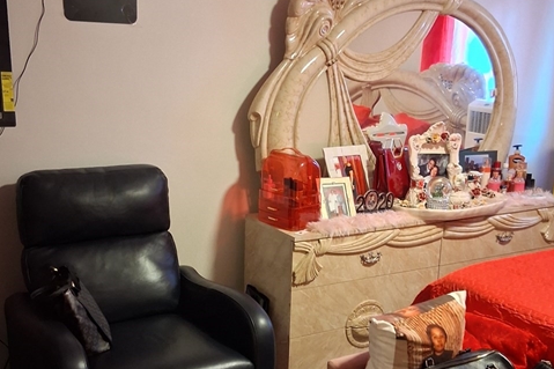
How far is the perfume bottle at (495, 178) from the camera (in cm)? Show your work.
Edge pixels: (498, 161), (493, 191)
Real span ~ 17.3 cm
Apparent span = sqrt((498 - 493)**2 + (191 - 161)**2) = 30 px
Focal length ~ 670 px
Distance from the camera = focal length * real span / apparent span = 670 * 17.3 / 30 = 386.4 cm
